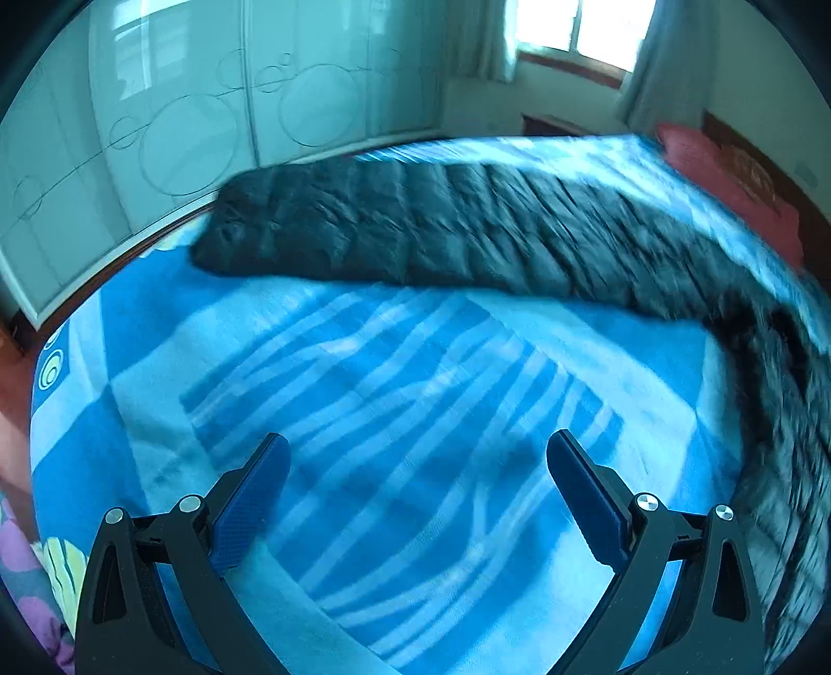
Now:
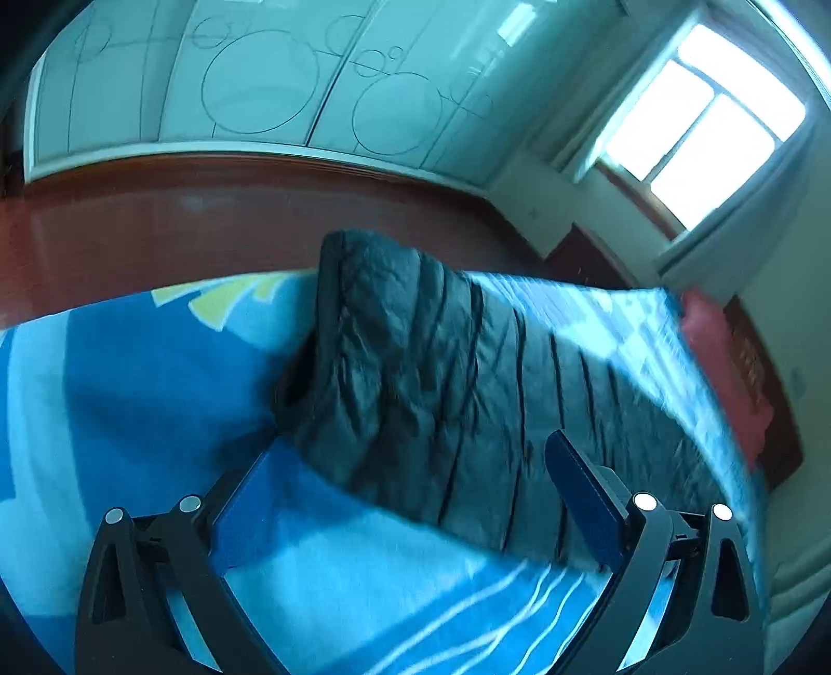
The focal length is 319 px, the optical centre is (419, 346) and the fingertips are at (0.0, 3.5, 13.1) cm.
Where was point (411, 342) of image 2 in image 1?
[269, 200]
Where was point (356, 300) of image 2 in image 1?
[232, 197]
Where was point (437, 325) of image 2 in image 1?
[292, 187]
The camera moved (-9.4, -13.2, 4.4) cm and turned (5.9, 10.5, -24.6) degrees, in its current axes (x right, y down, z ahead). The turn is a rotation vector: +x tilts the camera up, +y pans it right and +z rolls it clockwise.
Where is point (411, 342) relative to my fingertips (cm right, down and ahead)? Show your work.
In image 1: (269, 200)
Lens distortion: too large to triangulate
Depth by eye ≈ 14.6 cm
Right of the camera = (x - centre x) × depth / focal length = (411 - 419) × 14.6 / 319 = -0.4 cm
Down from the camera = (y - centre y) × depth / focal length = (342 - 346) × 14.6 / 319 = -0.2 cm
From the fingertips = (right, down, depth) - fingertips = (-0.4, -0.2, 14.6) - (0.0, 3.5, 13.1) = (-0.4, -3.7, 1.5) cm
If I closed now, would that point be between the fingertips? no
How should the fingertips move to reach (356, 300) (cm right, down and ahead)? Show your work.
In image 1: (232, 197)
Lens distortion: too large to triangulate
Depth by eye ≈ 13.9 cm
Right of the camera = (x - centre x) × depth / focal length = (356 - 419) × 13.9 / 319 = -2.7 cm
Down from the camera = (y - centre y) × depth / focal length = (300 - 346) × 13.9 / 319 = -2.0 cm
From the fingertips = (right, down, depth) - fingertips = (-2.7, -2.0, 13.9) - (0.0, 3.5, 13.1) = (-2.7, -5.5, 0.8) cm
If I closed now, would that point be between the fingertips? no
